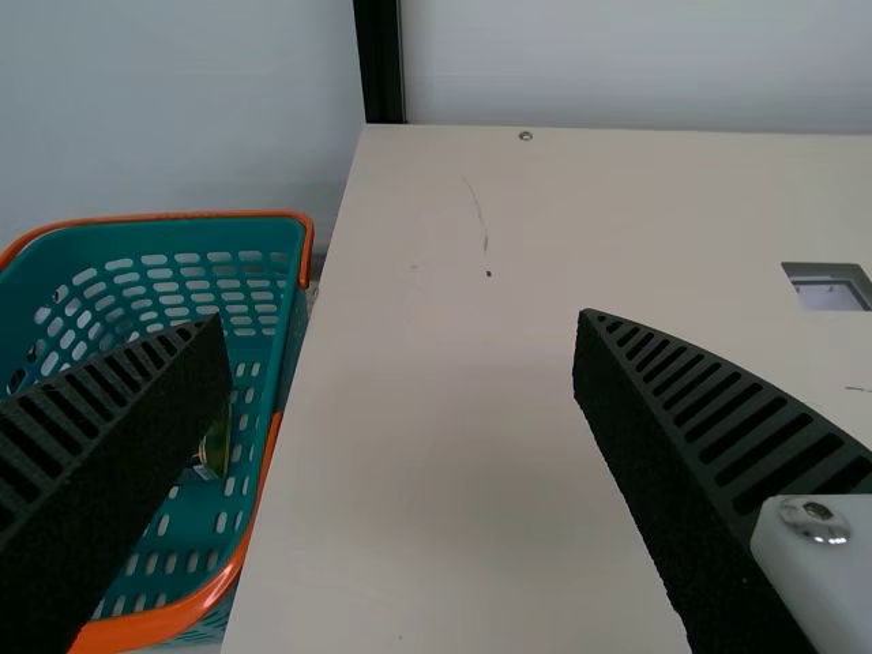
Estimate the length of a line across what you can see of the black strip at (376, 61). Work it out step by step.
Actual span ≈ 4.0 cm
Endpoints: (360, 63), (401, 60)
Span in pixels = √((401 - 360)² + (63 - 60)²) = 41 px
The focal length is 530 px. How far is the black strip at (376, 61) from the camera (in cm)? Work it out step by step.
Distance from the camera = focal length × actual span / span in pixels = 530 × 4.0 / 41 = 51.7 cm
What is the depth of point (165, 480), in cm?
10.2
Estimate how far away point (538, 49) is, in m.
0.543
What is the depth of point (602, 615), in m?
0.256
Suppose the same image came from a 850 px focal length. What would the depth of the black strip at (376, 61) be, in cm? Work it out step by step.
Distance from the camera = focal length × actual span / span in pixels = 850 × 4.0 / 41 = 82.9 cm
